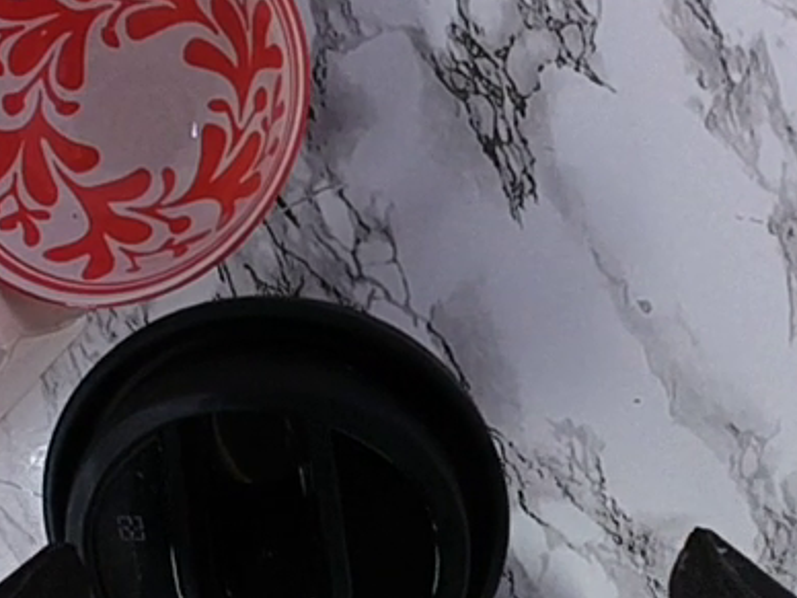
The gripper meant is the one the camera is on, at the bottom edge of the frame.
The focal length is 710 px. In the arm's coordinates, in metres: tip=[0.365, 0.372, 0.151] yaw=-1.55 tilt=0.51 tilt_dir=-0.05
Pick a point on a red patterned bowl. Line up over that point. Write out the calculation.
Red patterned bowl: at (116, 83)
Going straight down, the gripper lands at: (378, 547)
Gap right in the image: about -0.081 m
Gap up in the image: about 0.109 m
Image right, in the arm's axes = (cos(yaw), sin(yaw)) = (cos(-1.55), sin(-1.55)) = (0.021, -1.000)
Image up, in the arm's axes = (-sin(yaw), cos(yaw)) = (1.000, 0.021)
Move = gap right * image right + gap up * image up = -0.081 * (0.021, -1.000) + 0.109 * (1.000, 0.021) = (0.107, 0.083) m
New position = tip + move = (0.365, 0.372) + (0.107, 0.083) = (0.472, 0.455) m
Length of the move = sqrt(0.107^2 + 0.083^2) = 0.135 m
Already lined up (within 0.02 m)? 0.135 >= 0.02, so no
